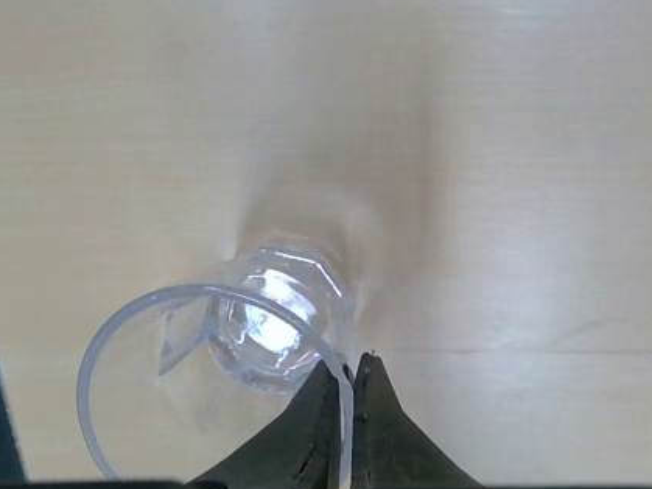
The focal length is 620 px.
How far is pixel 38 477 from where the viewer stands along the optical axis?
256 mm

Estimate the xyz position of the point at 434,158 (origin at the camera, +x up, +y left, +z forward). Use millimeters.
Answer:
(26, -34, 191)

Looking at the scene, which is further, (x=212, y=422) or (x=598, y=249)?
(x=212, y=422)

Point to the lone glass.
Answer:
[246,337]

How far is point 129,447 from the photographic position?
0.243m

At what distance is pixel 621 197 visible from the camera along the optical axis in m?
0.183

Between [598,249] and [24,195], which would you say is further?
[24,195]

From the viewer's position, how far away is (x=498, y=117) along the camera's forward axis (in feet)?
0.603

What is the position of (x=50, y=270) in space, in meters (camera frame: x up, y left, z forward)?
(-0.010, 0.098, 0.226)

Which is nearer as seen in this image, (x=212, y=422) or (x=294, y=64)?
(x=294, y=64)

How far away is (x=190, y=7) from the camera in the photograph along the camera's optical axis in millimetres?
191

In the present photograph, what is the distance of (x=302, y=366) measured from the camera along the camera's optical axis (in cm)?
20.7

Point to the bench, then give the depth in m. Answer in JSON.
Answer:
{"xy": [573, 147], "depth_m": 0.182}

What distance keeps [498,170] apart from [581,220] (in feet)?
0.100

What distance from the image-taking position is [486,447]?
216mm

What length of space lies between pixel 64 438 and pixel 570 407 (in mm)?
196

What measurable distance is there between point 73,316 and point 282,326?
3.21 inches

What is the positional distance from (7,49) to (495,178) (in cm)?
15.9

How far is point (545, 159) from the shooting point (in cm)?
18.5
